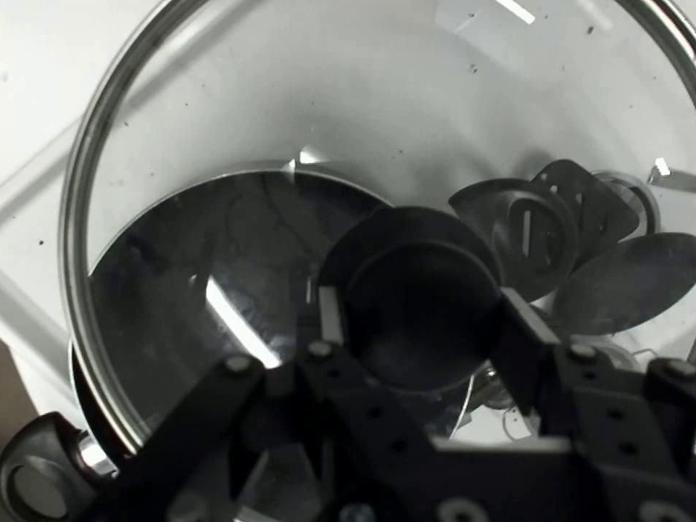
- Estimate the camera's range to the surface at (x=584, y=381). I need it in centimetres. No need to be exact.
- I'd say 11 cm.
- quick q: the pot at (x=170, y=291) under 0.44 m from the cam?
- yes
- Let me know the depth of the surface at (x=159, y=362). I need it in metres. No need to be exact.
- That's 0.22 m.
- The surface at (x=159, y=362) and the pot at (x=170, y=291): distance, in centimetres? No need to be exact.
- approx 3 cm
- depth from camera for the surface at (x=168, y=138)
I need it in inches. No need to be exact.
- About 15 in from the camera.
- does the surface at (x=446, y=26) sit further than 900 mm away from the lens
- no
